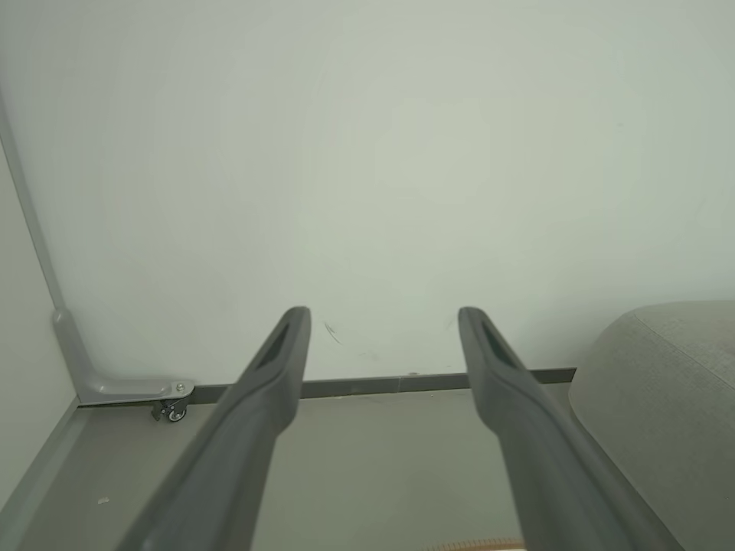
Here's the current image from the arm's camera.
<question>the depth at the surface at column 439, row 271? Measure in centimetres. Reply in plain English.</question>
<answer>The range from the camera to the surface at column 439, row 271 is 75.8 centimetres.</answer>
<question>Estimate the distance between the camera and the surface at column 328, row 386. Measure in centimetres. Reply in plain English.</question>
<answer>The surface at column 328, row 386 has a depth from the camera of 84.9 centimetres.</answer>
<question>How far back from the lens is the surface at column 63, row 28? Measure in centimetres. Reply in plain English.</question>
<answer>The camera is separated from the surface at column 63, row 28 by 55.3 centimetres.</answer>
